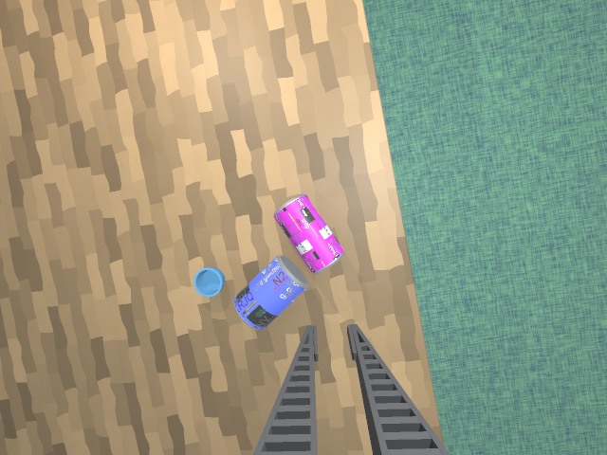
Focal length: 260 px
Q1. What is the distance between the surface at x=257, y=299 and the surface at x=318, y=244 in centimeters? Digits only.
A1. 13

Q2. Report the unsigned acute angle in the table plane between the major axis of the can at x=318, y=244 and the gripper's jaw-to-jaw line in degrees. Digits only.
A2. 58

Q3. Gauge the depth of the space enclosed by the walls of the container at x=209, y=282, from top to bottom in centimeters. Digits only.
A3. 2

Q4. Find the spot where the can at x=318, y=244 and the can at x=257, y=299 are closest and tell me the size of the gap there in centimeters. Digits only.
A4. 2

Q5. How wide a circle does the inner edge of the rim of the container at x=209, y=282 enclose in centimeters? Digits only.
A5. 4

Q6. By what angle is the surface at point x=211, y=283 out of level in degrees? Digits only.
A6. 1

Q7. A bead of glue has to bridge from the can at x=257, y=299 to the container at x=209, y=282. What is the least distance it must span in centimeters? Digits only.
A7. 3

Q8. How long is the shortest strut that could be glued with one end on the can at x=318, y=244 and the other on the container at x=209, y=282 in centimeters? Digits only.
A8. 14

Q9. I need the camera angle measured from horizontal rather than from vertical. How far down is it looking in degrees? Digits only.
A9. 85

